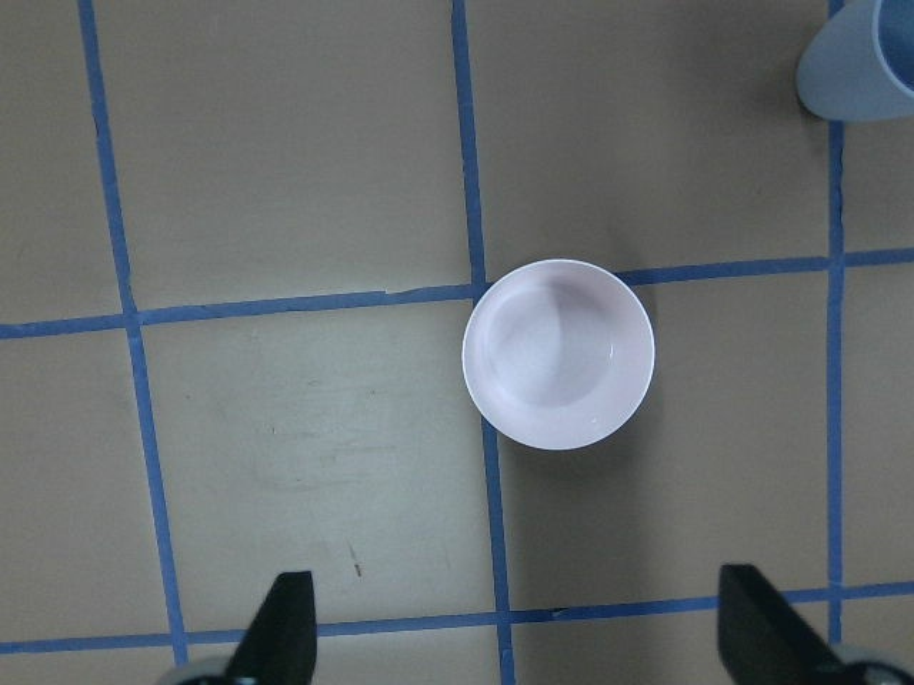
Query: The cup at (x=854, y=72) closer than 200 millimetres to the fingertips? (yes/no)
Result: No
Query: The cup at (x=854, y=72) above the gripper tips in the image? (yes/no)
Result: Yes
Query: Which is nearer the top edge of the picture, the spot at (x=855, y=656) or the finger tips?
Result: The finger tips
